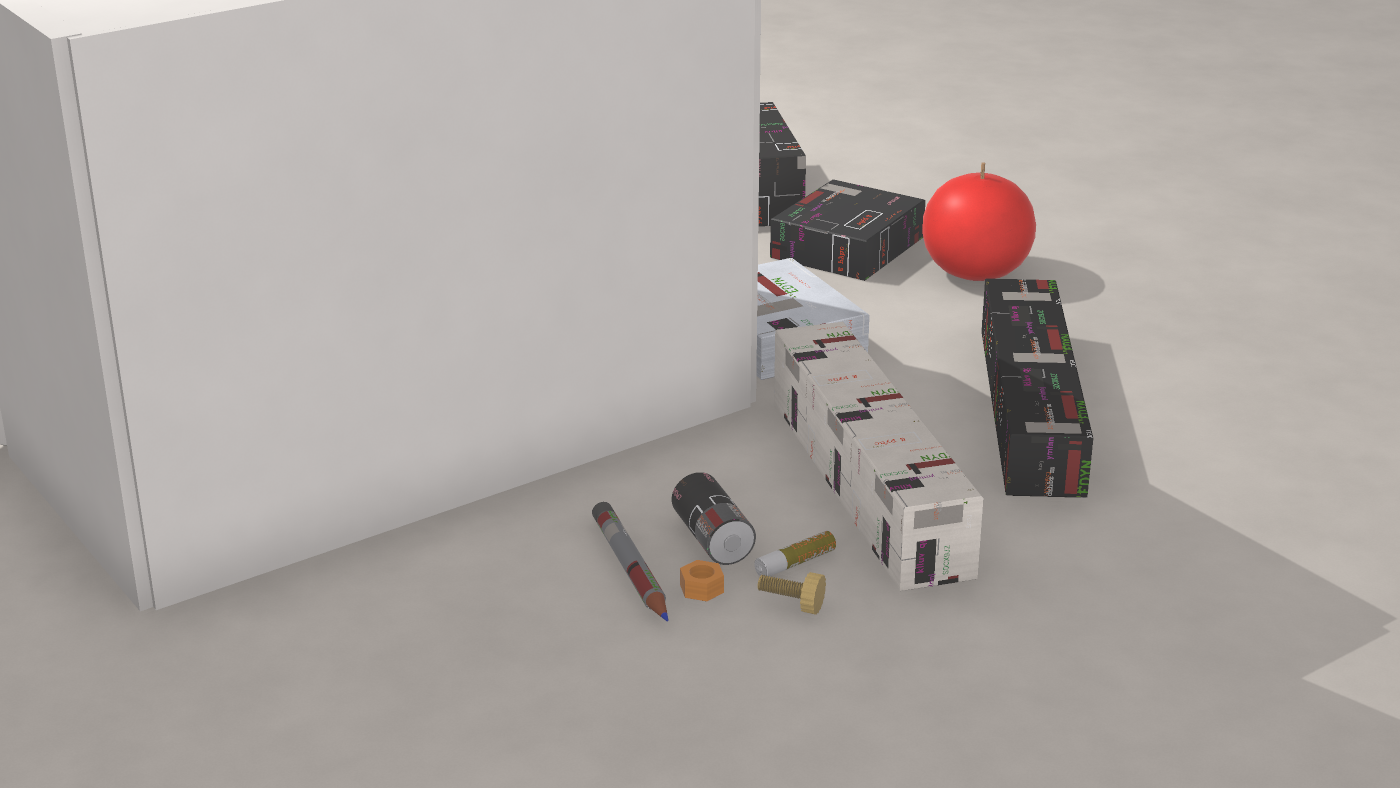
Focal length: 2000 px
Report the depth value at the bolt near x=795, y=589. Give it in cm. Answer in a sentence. The camera is 94.8 centimetres from the bolt near x=795, y=589.
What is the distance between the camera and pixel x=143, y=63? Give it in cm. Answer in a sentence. The camera is 84.7 centimetres from pixel x=143, y=63.
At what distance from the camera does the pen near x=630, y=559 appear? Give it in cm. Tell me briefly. Maybe 97.4 centimetres.
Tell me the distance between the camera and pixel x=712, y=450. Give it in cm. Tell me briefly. Close to 109.2 centimetres.
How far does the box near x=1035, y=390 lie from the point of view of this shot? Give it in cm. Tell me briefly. Estimated at 107.4 centimetres.
